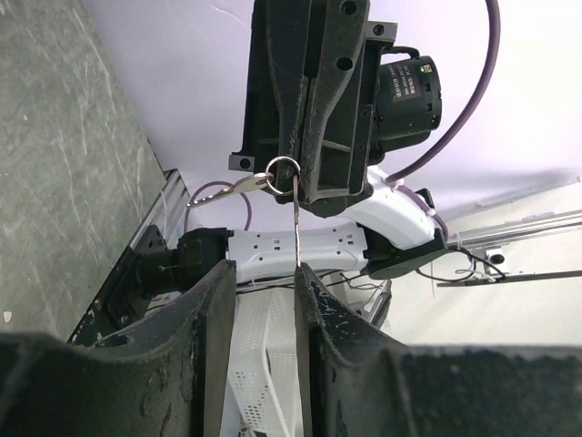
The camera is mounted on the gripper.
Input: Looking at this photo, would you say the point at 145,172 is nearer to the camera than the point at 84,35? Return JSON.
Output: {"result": false}
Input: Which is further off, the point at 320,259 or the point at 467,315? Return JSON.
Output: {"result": "point at 467,315"}
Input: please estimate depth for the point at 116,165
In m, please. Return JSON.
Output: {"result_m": 0.593}
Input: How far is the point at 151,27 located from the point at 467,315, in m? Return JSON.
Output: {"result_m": 1.226}
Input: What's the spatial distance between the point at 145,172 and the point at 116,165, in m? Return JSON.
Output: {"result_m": 0.088}
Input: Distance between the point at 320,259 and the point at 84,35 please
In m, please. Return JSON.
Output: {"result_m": 0.483}
